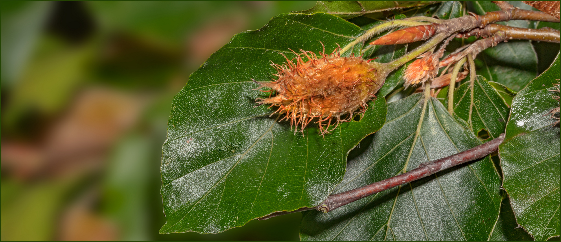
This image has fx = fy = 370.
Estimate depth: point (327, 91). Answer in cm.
I'd estimate 7.5 centimeters.
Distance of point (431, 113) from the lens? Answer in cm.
About 10.3 centimeters.
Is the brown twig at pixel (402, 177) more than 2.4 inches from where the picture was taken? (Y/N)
Y
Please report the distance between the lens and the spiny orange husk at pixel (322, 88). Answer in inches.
That's 2.9 inches.
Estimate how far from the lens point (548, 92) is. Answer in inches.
About 3.7 inches.
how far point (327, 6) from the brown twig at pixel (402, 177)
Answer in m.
Around 0.043 meters.
